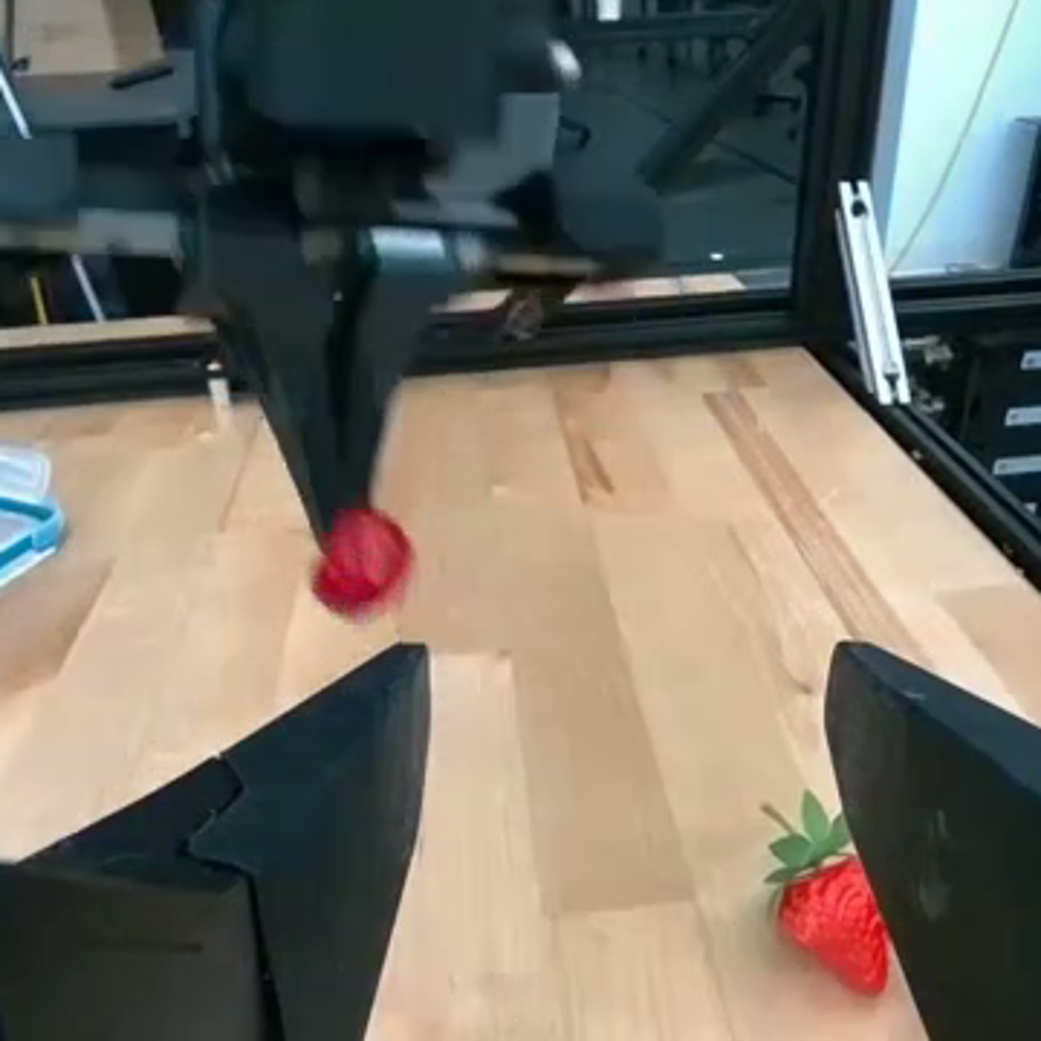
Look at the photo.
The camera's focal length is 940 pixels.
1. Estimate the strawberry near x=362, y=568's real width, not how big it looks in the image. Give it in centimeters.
2.0 cm
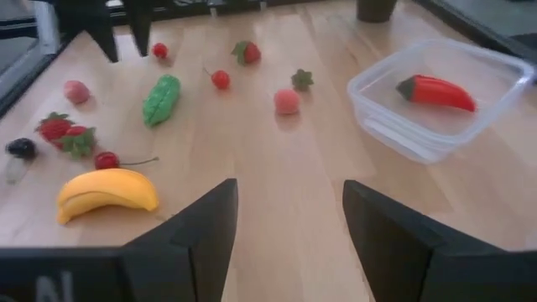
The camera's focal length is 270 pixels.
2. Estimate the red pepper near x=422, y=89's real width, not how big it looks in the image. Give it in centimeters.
2.9 cm
